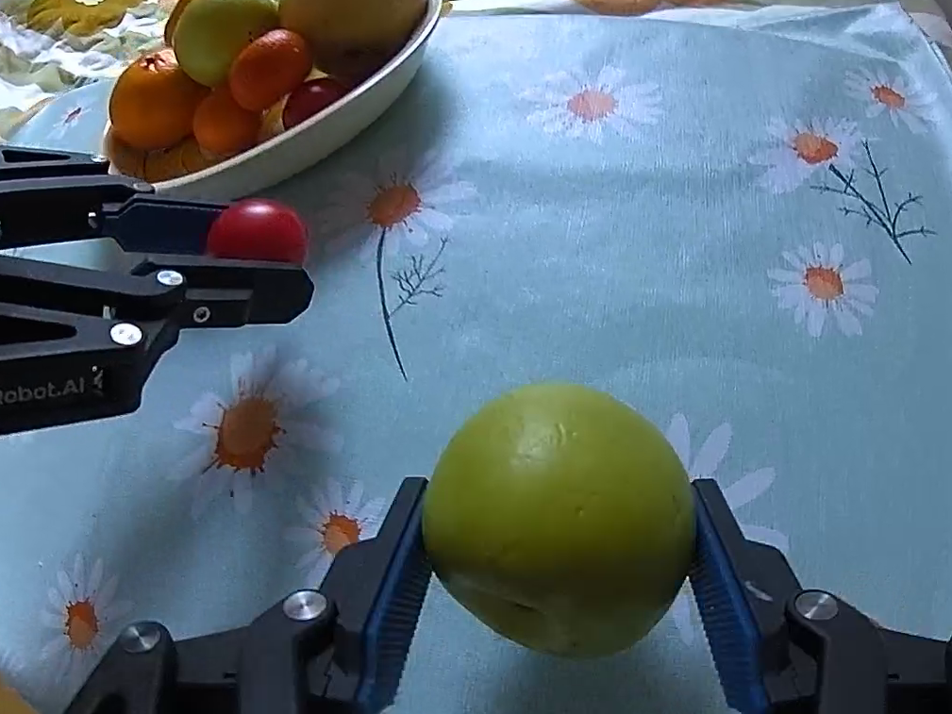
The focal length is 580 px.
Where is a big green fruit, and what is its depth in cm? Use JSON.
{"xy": [556, 506], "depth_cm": 8.7}
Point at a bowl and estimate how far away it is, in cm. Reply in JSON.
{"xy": [236, 174], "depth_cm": 19.3}
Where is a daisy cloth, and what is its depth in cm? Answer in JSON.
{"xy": [771, 239], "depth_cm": 19.4}
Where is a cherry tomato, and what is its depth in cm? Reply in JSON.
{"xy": [262, 230], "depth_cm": 15.0}
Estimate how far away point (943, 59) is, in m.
0.234
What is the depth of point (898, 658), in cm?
6.5
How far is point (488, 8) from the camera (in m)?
0.591
